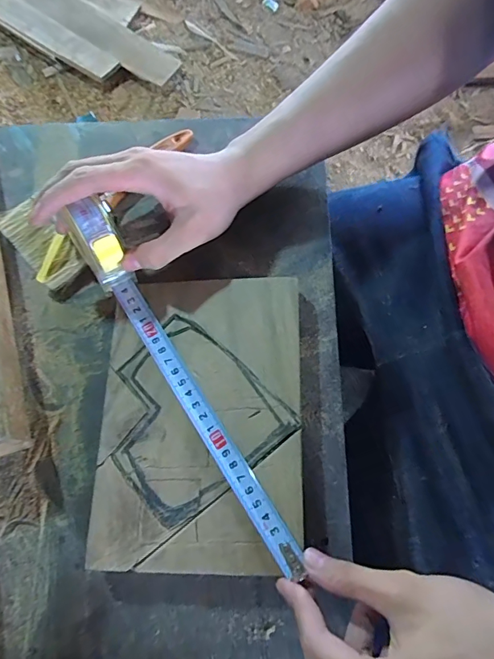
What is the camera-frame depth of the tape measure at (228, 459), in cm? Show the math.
Edge pixels: (78, 200), (290, 579)
Physical span across the view ≈ 31.1 cm
Apparent span = √((290 - 78)² + (579 - 200)²) = 434 px
Focal length ≈ 430 px
Distance from the camera = focal length × physical span / apparent span = 430 × 31.1 / 434 = 30.8 cm
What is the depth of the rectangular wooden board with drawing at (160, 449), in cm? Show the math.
Edge pixels: (194, 281), (194, 574)
Physical span across the view ≈ 21.9 cm
Apparent span = 574 - 281 = 293 px
Distance from the camera = focal length × physical span / apparent span = 430 × 21.9 / 293 = 32.1 cm
